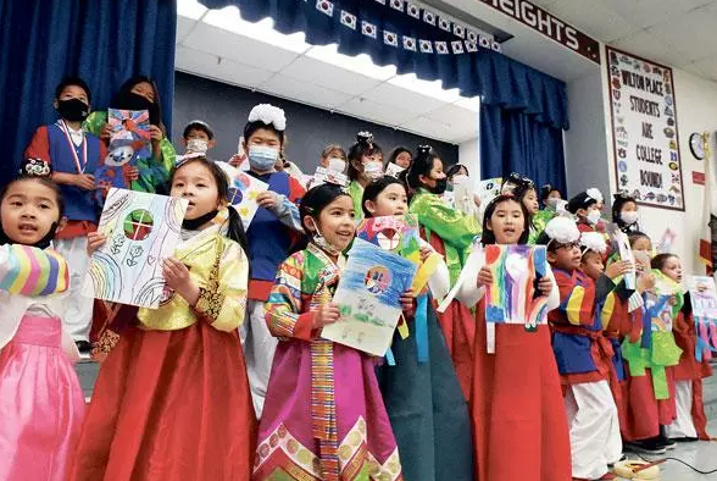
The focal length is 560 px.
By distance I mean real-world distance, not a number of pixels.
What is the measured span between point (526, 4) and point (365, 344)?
4.16 metres

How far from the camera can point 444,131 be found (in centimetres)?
674

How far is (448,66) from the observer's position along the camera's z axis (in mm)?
4691

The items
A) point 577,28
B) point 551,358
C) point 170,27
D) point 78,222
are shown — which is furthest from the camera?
point 577,28

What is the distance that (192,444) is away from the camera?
1360mm

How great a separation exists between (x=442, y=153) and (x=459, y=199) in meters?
4.64

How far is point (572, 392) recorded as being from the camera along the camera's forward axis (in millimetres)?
2582

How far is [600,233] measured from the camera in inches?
119

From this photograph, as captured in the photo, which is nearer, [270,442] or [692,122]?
[270,442]

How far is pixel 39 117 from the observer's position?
2.85 m

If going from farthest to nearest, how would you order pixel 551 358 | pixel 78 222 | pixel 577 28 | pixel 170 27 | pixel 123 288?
pixel 577 28 → pixel 170 27 → pixel 78 222 → pixel 551 358 → pixel 123 288

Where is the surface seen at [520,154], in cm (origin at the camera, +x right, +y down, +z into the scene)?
(155, -82, 535)

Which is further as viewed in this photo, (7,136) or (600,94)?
(600,94)

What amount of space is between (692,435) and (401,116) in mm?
4156

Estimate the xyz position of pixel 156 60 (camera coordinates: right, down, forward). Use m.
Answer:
(-1.19, -1.06, 3.29)

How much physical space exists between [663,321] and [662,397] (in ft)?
1.44

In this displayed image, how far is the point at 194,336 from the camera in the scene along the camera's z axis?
1443 mm

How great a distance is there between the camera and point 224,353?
1480 mm

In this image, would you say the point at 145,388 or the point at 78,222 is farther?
the point at 78,222

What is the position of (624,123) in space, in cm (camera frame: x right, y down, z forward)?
(260, -114, 545)

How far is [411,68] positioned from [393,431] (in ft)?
11.3

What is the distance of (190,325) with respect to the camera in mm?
1442

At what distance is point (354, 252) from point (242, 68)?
401cm
